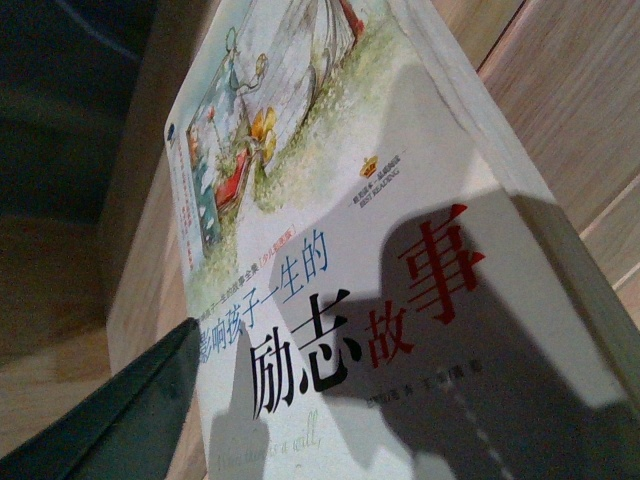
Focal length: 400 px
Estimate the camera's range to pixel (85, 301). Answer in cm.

34.4 centimeters

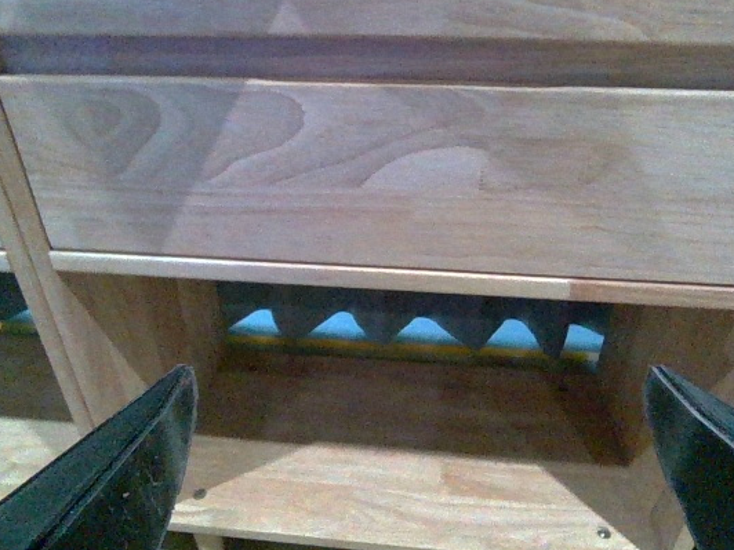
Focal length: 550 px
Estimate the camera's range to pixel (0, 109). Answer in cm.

37.7 centimeters

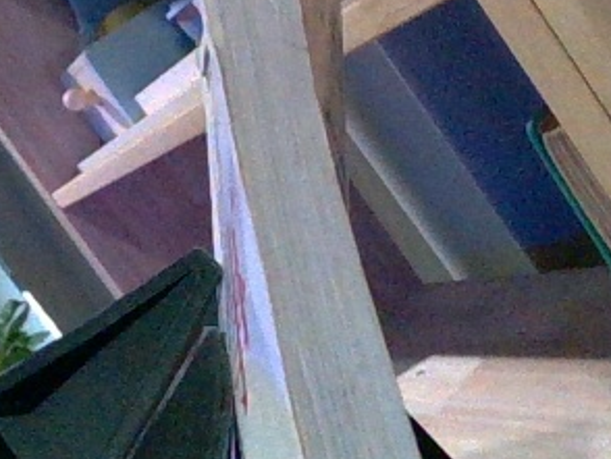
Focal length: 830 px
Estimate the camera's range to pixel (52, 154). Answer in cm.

77.4 centimeters

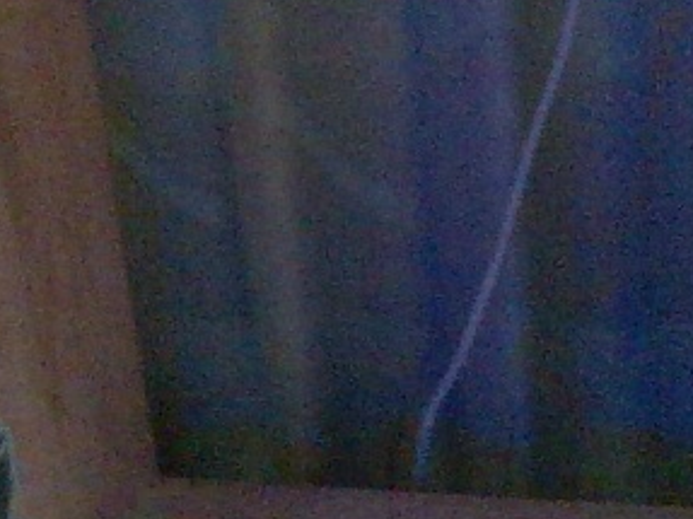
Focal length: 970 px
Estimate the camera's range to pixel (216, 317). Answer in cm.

64.1 centimeters

